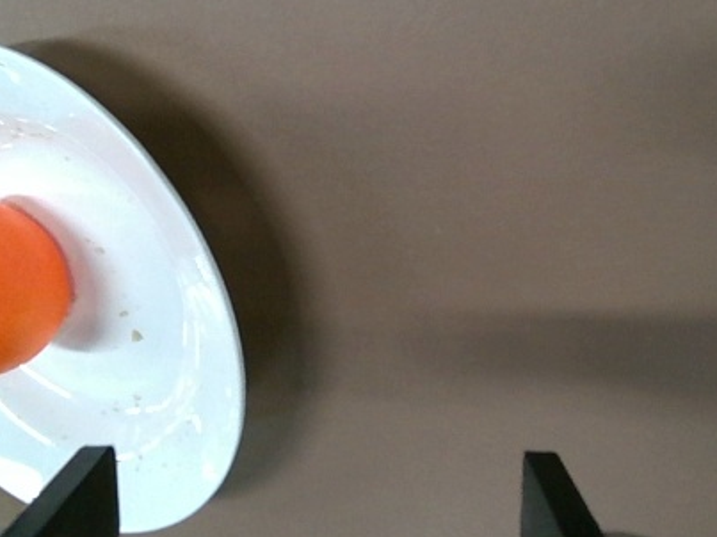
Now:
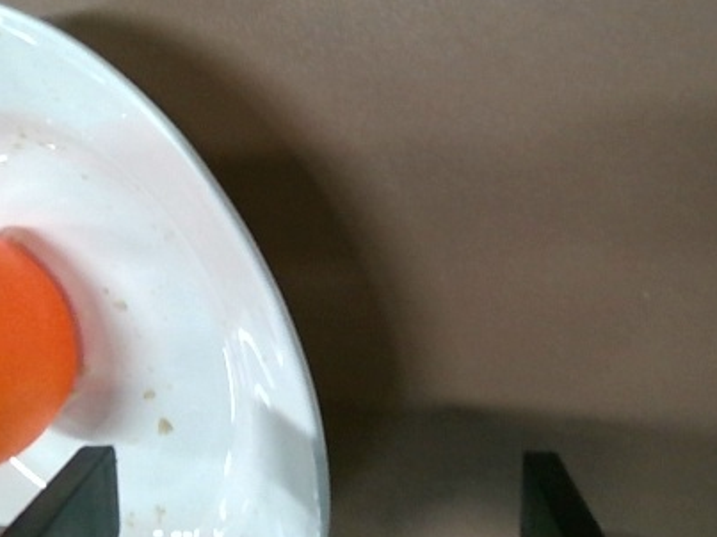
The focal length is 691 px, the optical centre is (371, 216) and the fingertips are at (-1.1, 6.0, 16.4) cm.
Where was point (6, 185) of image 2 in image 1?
[8, 165]
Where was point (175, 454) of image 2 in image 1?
[145, 354]
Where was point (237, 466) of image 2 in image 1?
[189, 359]
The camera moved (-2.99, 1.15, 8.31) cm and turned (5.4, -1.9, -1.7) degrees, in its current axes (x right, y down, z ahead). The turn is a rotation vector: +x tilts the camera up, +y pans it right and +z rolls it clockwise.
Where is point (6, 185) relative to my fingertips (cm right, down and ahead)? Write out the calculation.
In image 1: (8, 165)
Lens distortion: small
Without the rotation = (8, 165) rotated by (-5.4, 1.9, 1.7) degrees = (39, 220)
Disparity in y = 220 - 185 = 35 px
Pixels from centre = 220 - 216 = 4 px
Depth = (focal length × move down - pixels from centre × move ahead) / disparity = (691 × 1.15 - 4 × 8.31) / 35 = (794.65 - 33.24) / 35 = 761.41 / 35 = 21.8 cm
Right of the camera = (x - centre x) × depth / focal length = (6 - 371) × 21.8 / 691 = -11.5 cm
Down from the camera = (y - centre y) × depth / focal length = (185 - 216) × 21.8 / 691 = -1.0 cm
Offset = (right, down, depth) - fingertips = (-11.5, -1.0, 21.8) - (-1.1, 6.0, 16.4) = (-10.4, -7.0, 5.4) cm
Is that point where the fingertips would close? no
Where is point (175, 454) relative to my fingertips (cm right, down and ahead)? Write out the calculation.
In image 1: (145, 354)
Lens distortion: small
Without the rotation = (145, 354) rotated by (-5.4, 1.9, 1.7) degrees = (160, 415)
Disparity in y = 415 - 454 = -39 px
Pixels from centre = 415 - 216 = 199 px
Depth = (focal length × move down - pixels from centre × move ahead) / disparity = (691 × 1.15 - 199 × 8.31) / (-39) = (794.65 - 1653.69) / (-39) = -859.04 / (-39) = 22.0 cm
Right of the camera = (x - centre x) × depth / focal length = (175 - 371) × 22.0 / 691 = -6.2 cm
Down from the camera = (y - centre y) × depth / focal length = (454 - 216) × 22.0 / 691 = 7.6 cm
Offset = (right, down, depth) - fingertips = (-6.2, 7.6, 22.0) - (-1.1, 6.0, 16.4) = (-5.1, 1.6, 5.6) cm
Is that point where the fingertips would close? no
